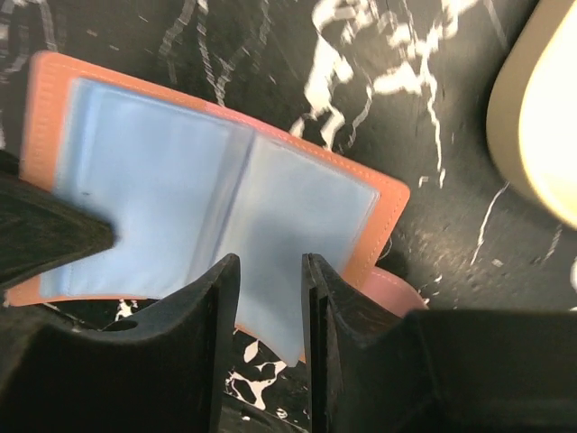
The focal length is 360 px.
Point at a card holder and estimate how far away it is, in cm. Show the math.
Pixel: (196, 182)
Edges: (21, 176), (378, 253)
Size in pixels = √((378 − 21)² + (253 − 176)²) = 365 px
Real size ≈ 14.4 cm
Distance = focal length × real size / size in pixels = 360 × 14.4 / 365 = 14.2 cm
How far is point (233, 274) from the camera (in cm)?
13.7
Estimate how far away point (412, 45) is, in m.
0.14
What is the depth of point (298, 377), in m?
0.19
